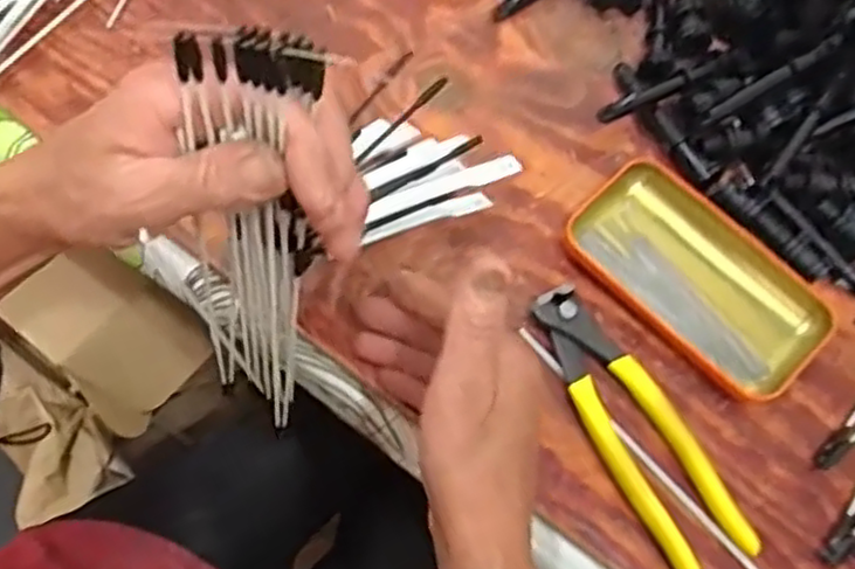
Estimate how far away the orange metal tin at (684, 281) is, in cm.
43.1
